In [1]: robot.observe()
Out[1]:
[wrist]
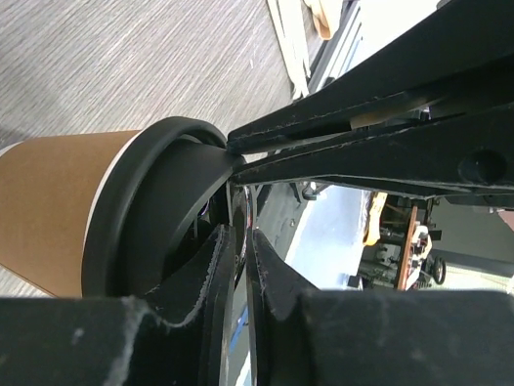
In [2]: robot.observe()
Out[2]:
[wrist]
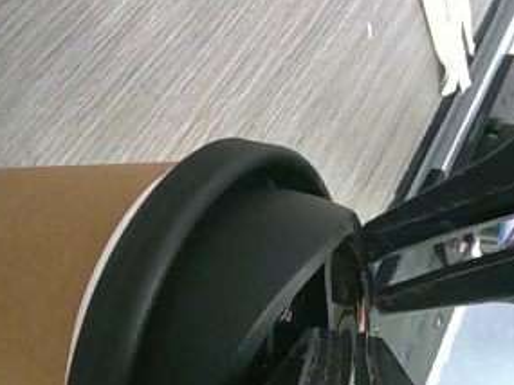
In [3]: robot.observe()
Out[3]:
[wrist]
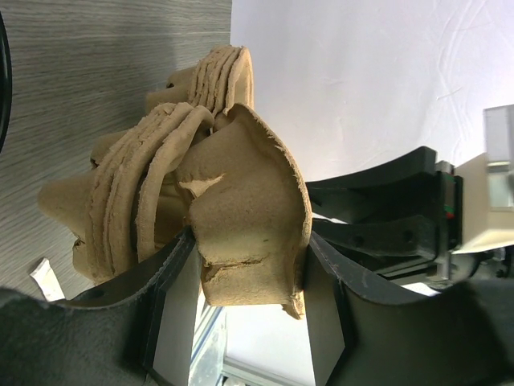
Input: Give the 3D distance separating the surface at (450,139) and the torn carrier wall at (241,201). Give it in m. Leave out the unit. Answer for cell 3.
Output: 0.393
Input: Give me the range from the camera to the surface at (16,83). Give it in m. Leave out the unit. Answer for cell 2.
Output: 0.207
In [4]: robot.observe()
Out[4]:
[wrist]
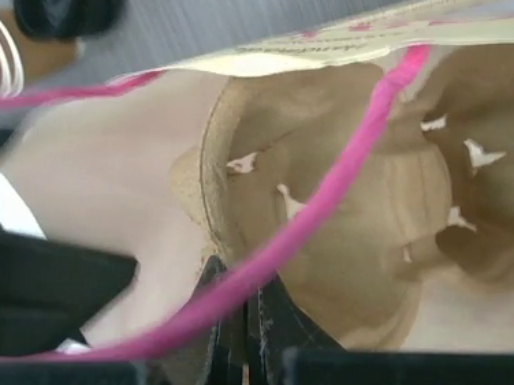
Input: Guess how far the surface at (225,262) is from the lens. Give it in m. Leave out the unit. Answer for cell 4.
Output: 0.130
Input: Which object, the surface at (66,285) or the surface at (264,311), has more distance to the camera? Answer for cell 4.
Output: surface at (66,285)
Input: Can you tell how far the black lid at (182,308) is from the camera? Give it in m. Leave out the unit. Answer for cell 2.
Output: 0.114
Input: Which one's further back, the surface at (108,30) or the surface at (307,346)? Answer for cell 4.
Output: surface at (108,30)
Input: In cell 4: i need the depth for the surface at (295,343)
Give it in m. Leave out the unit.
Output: 0.084
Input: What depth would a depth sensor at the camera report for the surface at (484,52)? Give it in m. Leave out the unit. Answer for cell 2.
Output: 0.535
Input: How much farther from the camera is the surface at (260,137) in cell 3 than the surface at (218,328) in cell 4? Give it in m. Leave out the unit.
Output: 0.056
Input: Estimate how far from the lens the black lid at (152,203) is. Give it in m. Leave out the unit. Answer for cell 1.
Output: 0.111
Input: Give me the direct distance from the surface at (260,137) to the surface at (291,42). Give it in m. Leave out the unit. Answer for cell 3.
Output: 0.331
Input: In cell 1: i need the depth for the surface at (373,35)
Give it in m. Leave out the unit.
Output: 0.740
